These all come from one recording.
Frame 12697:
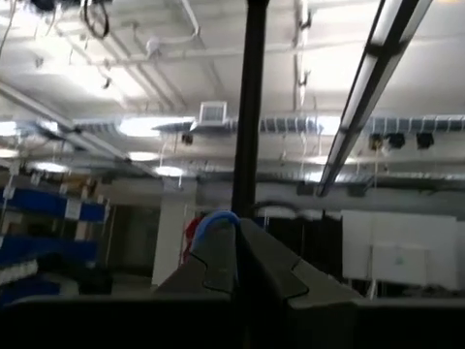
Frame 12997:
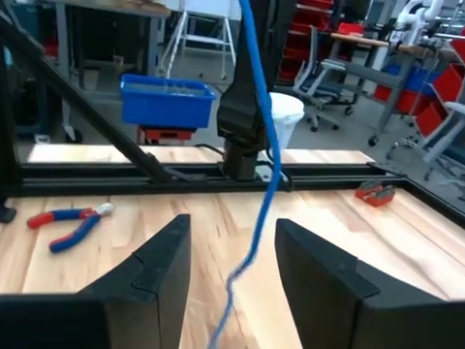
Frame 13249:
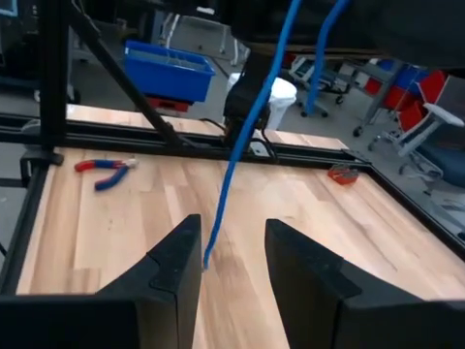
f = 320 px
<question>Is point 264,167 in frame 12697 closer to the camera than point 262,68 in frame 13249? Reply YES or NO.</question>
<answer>NO</answer>
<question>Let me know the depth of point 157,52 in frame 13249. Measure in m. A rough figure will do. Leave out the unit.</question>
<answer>2.1</answer>
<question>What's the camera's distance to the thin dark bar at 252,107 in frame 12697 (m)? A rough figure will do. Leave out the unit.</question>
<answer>0.5</answer>
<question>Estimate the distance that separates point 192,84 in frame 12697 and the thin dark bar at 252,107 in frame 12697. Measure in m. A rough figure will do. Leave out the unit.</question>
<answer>3.0</answer>
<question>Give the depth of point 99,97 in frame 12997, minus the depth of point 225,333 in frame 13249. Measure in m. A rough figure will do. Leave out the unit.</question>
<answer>1.9</answer>
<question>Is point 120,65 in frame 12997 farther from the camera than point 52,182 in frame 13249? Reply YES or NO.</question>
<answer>YES</answer>
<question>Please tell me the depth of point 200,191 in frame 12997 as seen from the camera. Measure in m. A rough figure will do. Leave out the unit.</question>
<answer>0.5</answer>
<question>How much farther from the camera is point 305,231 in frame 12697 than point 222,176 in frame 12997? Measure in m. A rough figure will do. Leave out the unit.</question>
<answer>3.9</answer>
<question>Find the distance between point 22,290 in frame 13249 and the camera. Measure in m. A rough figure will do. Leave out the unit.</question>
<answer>0.3</answer>
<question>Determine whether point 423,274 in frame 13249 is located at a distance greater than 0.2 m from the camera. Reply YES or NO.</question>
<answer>YES</answer>
